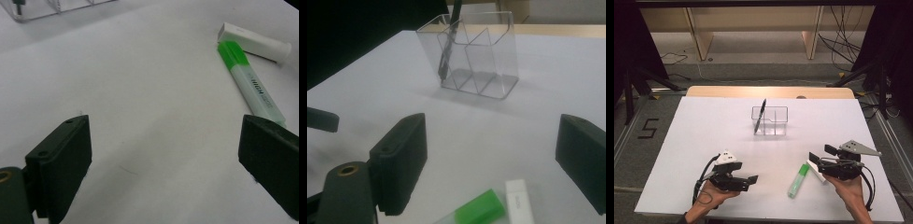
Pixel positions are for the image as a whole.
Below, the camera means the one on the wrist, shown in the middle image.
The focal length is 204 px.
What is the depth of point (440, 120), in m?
0.295
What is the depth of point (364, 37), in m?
1.204
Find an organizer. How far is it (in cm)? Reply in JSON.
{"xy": [476, 56], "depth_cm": 25.9}
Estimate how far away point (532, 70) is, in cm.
33.0
